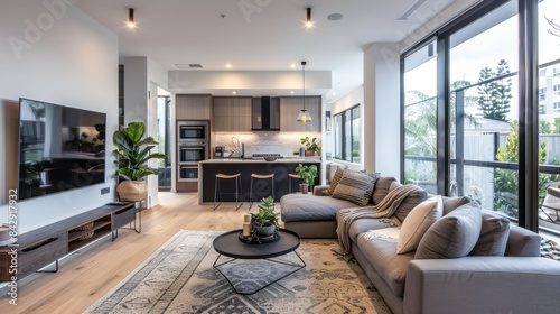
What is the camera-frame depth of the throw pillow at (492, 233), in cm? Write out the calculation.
Edges: (492, 211), (479, 255)
True size across the line of sight ≈ 29.1 cm
Size in pixels = √((492 - 479)² + (255 - 211)²) = 46 px
Focal length ≈ 290 px
Distance = focal length · true size / size in pixels = 290 · 29.1 / 46 = 183.5 cm
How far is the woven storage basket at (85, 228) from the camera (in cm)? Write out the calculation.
Edges: (93, 221), (78, 239)
True size across the line of sight ≈ 26.7 cm
Size in pixels = √((93 - 78)² + (239 - 221)²) = 23 px
Distance = focal length · true size / size in pixels = 290 · 26.7 / 23 = 336.7 cm
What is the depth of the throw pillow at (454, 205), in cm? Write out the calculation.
Edges: (443, 201), (471, 200)
True size across the line of sight ≈ 23.1 cm
Size in pixels = √((471 - 443)² + (201 - 200)²) = 28 px
Distance = focal length · true size / size in pixels = 290 · 23.1 / 28 = 239.2 cm
